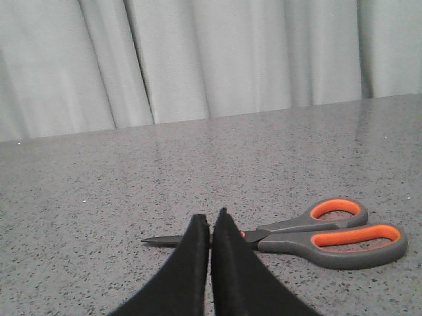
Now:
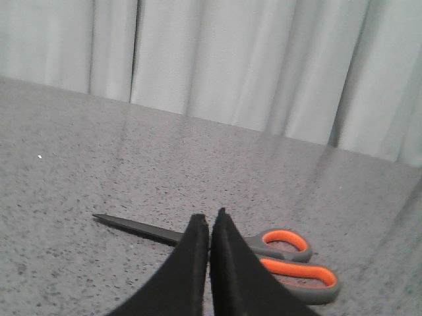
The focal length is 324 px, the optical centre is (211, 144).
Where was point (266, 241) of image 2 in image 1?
[315, 217]
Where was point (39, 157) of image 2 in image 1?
[84, 201]
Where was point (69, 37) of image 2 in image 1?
[81, 84]
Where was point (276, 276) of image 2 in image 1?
[334, 248]
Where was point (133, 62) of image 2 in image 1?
[144, 86]
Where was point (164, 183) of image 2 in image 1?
[202, 190]
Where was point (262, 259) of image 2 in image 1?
[314, 235]
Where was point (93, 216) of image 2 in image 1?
[142, 242]
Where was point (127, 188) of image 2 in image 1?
[168, 206]
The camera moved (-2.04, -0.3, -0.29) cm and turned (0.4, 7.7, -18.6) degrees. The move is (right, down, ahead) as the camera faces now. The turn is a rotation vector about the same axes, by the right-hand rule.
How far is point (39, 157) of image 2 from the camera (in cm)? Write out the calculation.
Same point in image 1: (84, 201)
Lens distortion: small
With the camera's turn undone = (84, 201) rotated by (-0.4, -7.7, 18.6) degrees = (18, 153)
Parallax in x = 18 - 39 = -21 px
Pixels from centre = 18 - 211 = -193 px
Depth = (focal length * move right - pixels from centre * move ahead) / parallax = (324 * (-2.04) - (-193) * (-0.29)) / (-21) = (-660.96 - 55.97) / (-21) = -716.93 / (-21) = 34.1 cm
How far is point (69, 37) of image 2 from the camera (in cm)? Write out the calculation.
Same point in image 1: (81, 84)
Lens distortion: small
With the camera's turn undone = (81, 84) rotated by (-0.4, -7.7, 18.6) degrees = (56, 35)
Parallax in x = 56 - 69 = -13 px
Pixels from centre = 56 - 211 = -155 px
Depth = (focal length * move right - pixels from centre * move ahead) / parallax = (324 * (-2.04) - (-155) * (-0.29)) / (-13) = (-660.96 - 44.95) / (-13) = -705.91 / (-13) = 54.3 cm
